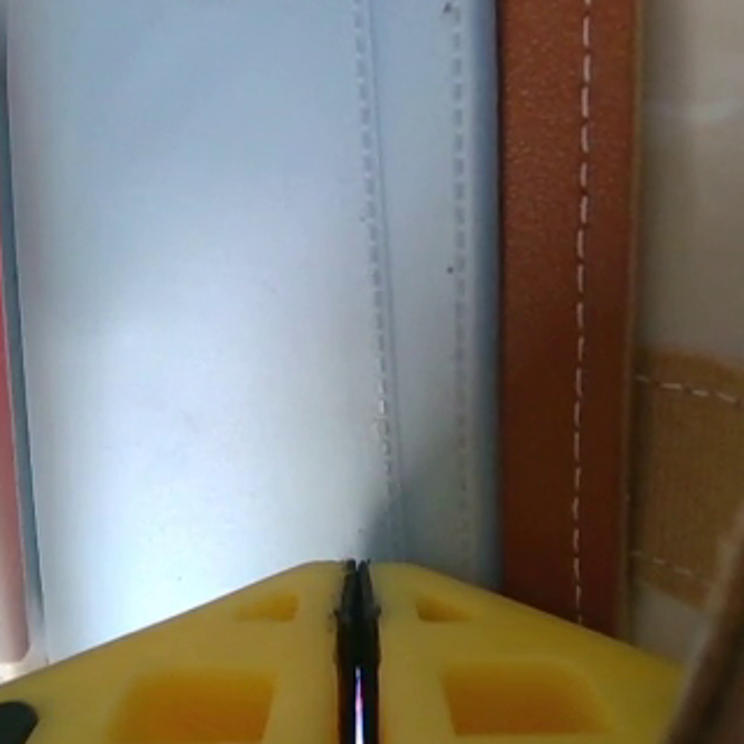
the empty sleeves at column 217, row 252 in-plane TCP correction: 0.015 meters left and 0.033 meters up
